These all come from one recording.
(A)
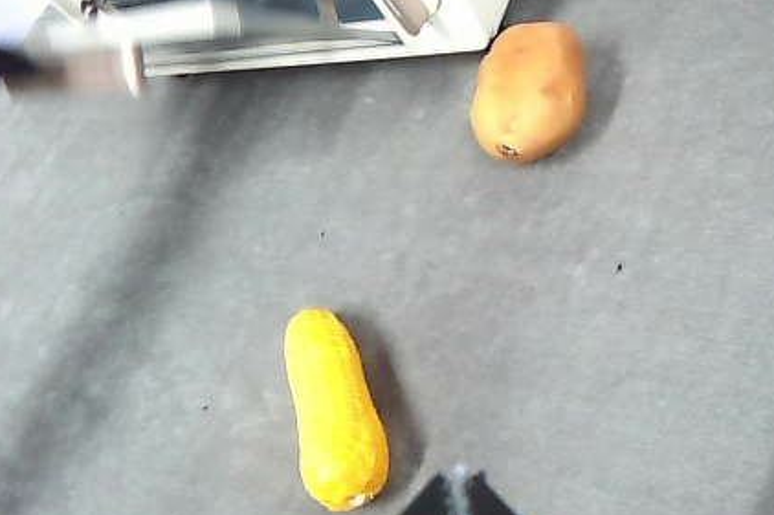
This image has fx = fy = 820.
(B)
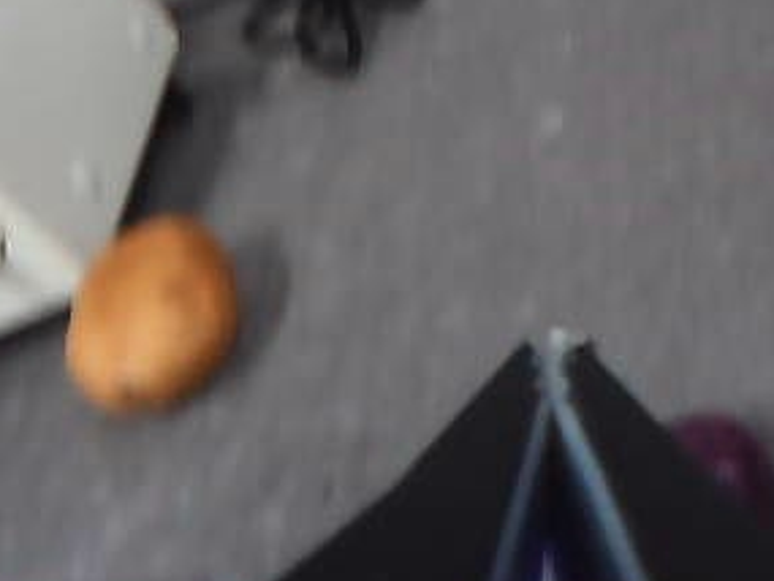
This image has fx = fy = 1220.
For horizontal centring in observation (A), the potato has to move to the left.
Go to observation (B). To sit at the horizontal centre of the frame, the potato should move right.
